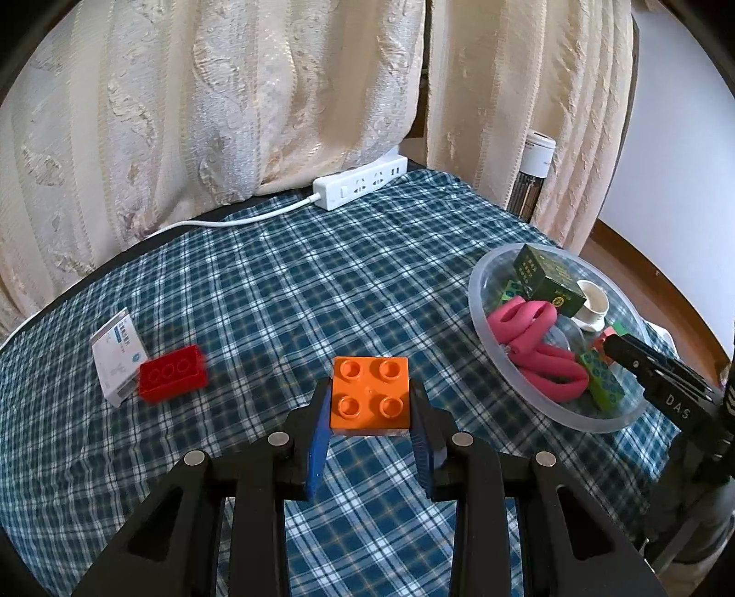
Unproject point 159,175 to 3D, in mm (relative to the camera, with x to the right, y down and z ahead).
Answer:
(-298, -194, 286)

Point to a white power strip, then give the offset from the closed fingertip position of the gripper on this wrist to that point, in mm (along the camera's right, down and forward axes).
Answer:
(360, 181), offset (-12, -230, 264)

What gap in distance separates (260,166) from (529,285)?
1.231 ft

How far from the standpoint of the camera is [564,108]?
49.8 centimetres

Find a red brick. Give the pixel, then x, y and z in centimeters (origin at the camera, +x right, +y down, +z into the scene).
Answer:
(172,372), at (-16.1, 5.0, 18.7)

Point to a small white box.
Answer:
(114, 354)

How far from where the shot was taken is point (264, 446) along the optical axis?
0.233 feet

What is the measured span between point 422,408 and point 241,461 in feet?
0.200

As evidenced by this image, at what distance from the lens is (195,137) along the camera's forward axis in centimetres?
25.3

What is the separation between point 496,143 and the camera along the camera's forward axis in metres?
0.453

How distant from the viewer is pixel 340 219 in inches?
14.51

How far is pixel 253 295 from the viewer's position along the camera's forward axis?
0.889 feet

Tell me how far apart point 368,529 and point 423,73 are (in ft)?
2.077

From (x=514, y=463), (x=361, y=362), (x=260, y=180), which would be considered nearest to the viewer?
(x=514, y=463)

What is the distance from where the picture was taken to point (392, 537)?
13.4cm

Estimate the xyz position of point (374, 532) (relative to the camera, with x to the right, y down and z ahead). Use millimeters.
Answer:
(3, 138, 136)

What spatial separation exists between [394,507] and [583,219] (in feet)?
4.879

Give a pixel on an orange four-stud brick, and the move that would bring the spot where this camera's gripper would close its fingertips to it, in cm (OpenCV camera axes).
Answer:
(370,400), offset (0.1, 0.0, -2.6)

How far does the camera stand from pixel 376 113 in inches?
12.07

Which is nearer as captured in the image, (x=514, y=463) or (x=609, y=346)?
(x=514, y=463)

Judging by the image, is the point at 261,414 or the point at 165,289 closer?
the point at 261,414
